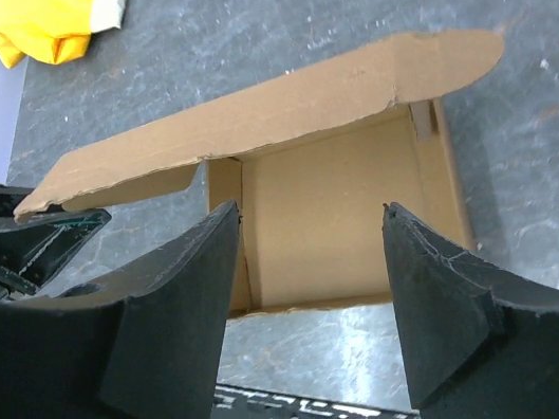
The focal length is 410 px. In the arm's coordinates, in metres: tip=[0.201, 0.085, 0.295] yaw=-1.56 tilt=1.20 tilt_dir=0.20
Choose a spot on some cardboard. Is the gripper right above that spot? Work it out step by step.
Cardboard: pixel (334, 139)
Spot straight below the gripper: (440, 254)
Offset right in the picture ≈ -0.108 m
Offset up in the picture ≈ 0.131 m
Picture right, in the arm's axes = (cos(yaw), sin(yaw)) = (cos(-1.56), sin(-1.56)) = (0.011, -1.000)
Picture up, in the arm's axes = (-sin(yaw), cos(yaw)) = (1.000, 0.011)
Move = offset right · picture right + offset up · picture up = -0.108 · (0.011, -1.000) + 0.131 · (1.000, 0.011) = (0.130, 0.109) m
New position = tip + move = (0.201, 0.085) + (0.130, 0.109) = (0.331, 0.194) m
Length of the move = √(0.130² + 0.109²) = 0.170 m
Lined up (within 0.02 m)? 0.170 ≥ 0.02, so no
